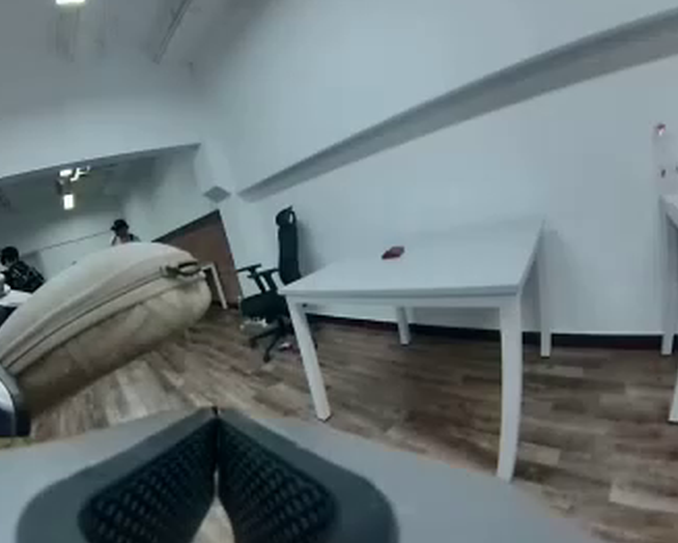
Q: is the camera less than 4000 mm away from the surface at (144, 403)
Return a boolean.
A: True
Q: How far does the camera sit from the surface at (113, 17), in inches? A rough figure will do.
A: Close to 72 in.
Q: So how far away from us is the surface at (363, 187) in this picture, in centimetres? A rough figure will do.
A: 236 cm.
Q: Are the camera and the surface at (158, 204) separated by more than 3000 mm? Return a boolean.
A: True
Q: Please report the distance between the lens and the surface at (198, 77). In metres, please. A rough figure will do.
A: Its depth is about 2.92 m.
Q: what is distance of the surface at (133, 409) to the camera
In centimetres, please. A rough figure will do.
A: About 206 cm from the camera.
